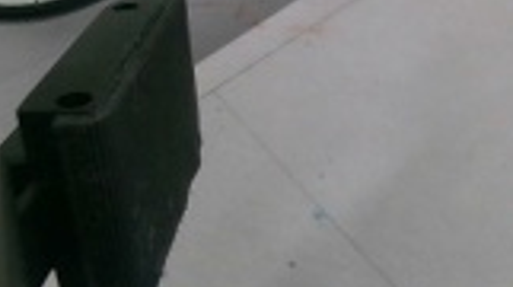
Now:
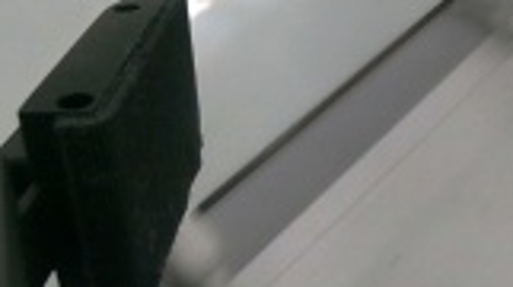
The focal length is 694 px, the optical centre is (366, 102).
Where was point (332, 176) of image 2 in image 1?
out of view
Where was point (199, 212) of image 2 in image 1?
out of view
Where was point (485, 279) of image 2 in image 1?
out of view
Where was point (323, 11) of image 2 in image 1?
out of view
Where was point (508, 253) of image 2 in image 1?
out of view
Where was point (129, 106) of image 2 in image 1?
on the gripper
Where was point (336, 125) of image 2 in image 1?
out of view
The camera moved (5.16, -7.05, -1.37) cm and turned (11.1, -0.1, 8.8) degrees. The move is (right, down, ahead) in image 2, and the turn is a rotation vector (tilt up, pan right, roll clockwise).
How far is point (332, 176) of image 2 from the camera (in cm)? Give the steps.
Match in image 1: out of view, so can't triangulate
Depth by eye: about 25.7 cm
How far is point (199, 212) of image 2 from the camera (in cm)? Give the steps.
Match in image 1: out of view, so can't triangulate
Depth by eye: about 20.9 cm
